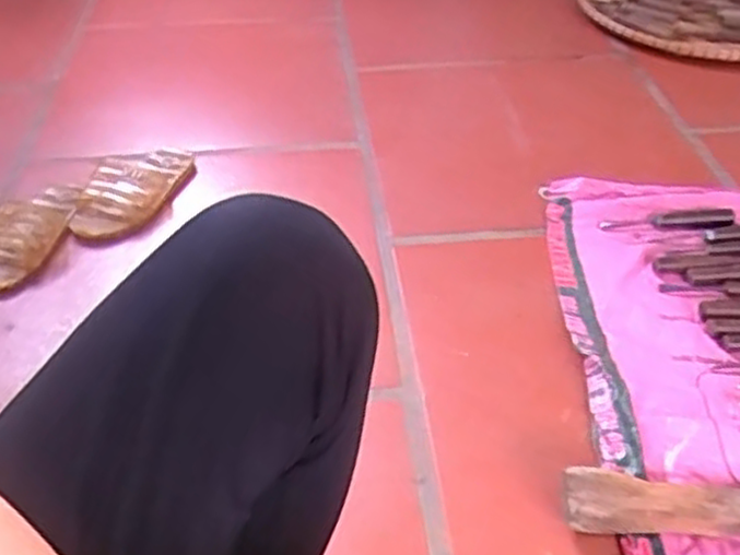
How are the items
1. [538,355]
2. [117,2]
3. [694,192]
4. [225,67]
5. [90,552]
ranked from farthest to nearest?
[117,2] > [225,67] > [694,192] > [538,355] > [90,552]

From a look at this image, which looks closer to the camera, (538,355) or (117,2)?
(538,355)

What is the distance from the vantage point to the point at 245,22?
154.6 cm

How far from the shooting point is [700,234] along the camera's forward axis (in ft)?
3.290

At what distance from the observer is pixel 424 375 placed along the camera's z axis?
861mm

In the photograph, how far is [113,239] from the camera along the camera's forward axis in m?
1.014

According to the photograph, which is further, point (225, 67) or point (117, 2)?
point (117, 2)

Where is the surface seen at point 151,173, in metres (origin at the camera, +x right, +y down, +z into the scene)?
(-0.292, -0.140, 1.086)

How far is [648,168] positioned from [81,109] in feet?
3.431

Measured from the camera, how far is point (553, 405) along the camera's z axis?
2.702ft

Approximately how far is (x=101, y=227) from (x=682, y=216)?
0.739 metres

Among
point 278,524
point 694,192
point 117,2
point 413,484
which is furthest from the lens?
point 117,2

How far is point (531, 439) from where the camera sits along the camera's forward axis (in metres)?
0.792

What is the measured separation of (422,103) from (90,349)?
1.015 meters

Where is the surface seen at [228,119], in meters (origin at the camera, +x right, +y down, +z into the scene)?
(-0.242, -0.272, 1.391)

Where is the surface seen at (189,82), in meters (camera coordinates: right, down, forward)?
(-0.343, -0.372, 1.542)

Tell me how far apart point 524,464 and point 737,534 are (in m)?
0.194

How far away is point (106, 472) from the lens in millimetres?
366

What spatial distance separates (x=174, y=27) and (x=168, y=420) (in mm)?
1420

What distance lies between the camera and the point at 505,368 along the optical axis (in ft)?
2.826

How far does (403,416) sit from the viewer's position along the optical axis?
80.7 centimetres

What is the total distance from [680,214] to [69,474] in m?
0.862
